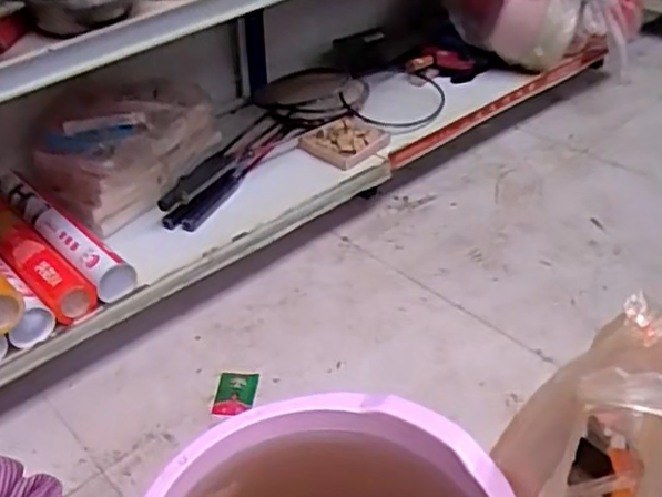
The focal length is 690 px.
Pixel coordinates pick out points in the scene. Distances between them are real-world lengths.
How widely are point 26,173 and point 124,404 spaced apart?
41.4 centimetres

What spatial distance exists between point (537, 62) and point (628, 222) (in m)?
0.484

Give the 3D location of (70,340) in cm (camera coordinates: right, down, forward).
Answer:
(-36.1, 12.7, 93.9)

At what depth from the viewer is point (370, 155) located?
128.5 cm

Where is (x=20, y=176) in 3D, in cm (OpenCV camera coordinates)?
(-50.1, -11.5, 108.9)

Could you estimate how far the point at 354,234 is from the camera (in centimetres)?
128.6

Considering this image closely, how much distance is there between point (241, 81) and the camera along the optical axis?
1285 millimetres

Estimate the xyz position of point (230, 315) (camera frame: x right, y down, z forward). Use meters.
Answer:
(-0.161, 0.107, 1.097)

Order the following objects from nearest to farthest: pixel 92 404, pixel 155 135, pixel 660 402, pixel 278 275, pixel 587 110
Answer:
pixel 660 402
pixel 92 404
pixel 155 135
pixel 278 275
pixel 587 110

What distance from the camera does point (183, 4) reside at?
863 millimetres

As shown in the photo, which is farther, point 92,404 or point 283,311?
point 283,311

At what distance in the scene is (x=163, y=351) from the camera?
1032 mm

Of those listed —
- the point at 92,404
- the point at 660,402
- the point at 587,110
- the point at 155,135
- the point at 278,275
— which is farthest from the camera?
the point at 587,110

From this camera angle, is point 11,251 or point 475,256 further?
point 475,256

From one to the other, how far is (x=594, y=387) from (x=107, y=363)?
694 mm

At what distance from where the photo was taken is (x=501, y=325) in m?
1.108

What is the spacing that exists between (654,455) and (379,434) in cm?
26.9

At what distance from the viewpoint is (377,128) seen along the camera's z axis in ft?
4.374

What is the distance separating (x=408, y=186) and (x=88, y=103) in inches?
25.69

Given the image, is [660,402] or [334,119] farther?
[334,119]

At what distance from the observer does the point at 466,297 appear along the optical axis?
1162 millimetres

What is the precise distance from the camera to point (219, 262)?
1.069 meters

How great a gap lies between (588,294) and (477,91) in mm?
614
